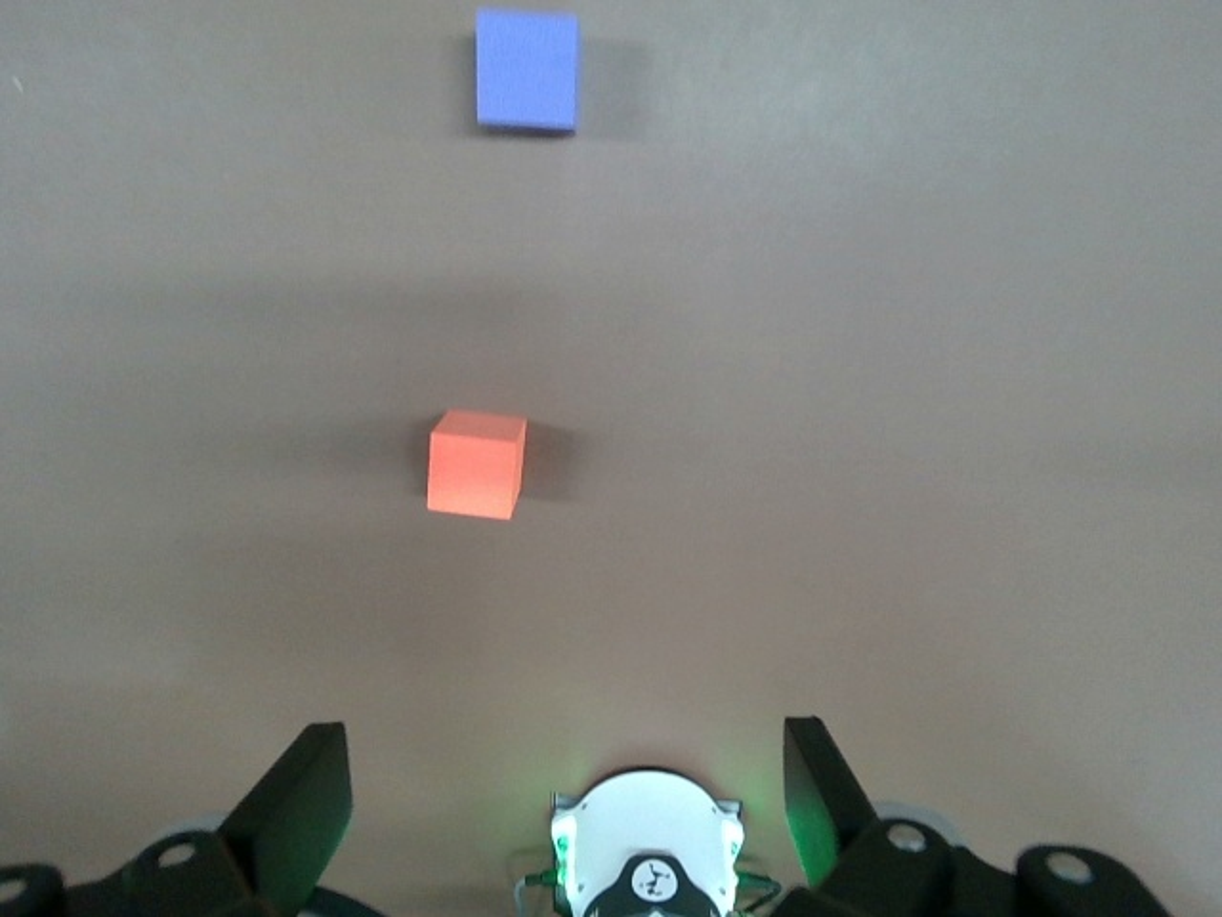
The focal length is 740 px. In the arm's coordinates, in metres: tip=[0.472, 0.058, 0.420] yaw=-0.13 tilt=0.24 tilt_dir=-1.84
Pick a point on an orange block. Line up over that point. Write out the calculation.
Orange block: pixel (476, 465)
Where the gripper would land: (613, 347)
Error right in the image: about -0.097 m
Error up in the image: about -0.072 m
Image right, in the arm's axes = (cos(yaw), sin(yaw)) = (cos(-0.13), sin(-0.13)) = (0.992, -0.130)
Image up, in the arm's axes = (-sin(yaw), cos(yaw)) = (0.130, 0.992)
Move = error right * image right + error up * image up = -0.097 * (0.992, -0.130) + (-0.072) * (0.130, 0.992) = (-0.106, -0.059) m
New position = tip + move = (0.472, 0.058) + (-0.106, -0.059) = (0.366, -0.001) m
Length of the move = sqrt((-0.106)^2 + (-0.059)^2) = 0.121 m
Lined up before the move (within 0.02 m)? 0.121 >= 0.02, so no
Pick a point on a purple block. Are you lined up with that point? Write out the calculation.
Purple block: pixel (526, 67)
Where the gripper would land: (613, 347)
Error right in the image: about -0.048 m
Error up in the image: about 0.182 m
Image right, in the arm's axes = (cos(yaw), sin(yaw)) = (cos(-0.13), sin(-0.13)) = (0.992, -0.130)
Image up, in the arm's axes = (-sin(yaw), cos(yaw)) = (0.130, 0.992)
Move = error right * image right + error up * image up = -0.048 * (0.992, -0.130) + 0.182 * (0.130, 0.992) = (-0.024, 0.187) m
New position = tip + move = (0.472, 0.058) + (-0.024, 0.187) = (0.448, 0.245) m
Length of the move = sqrt((-0.024)^2 + 0.187^2) = 0.189 m
Lined up (within 0.02 m)? 0.189 >= 0.02, so no
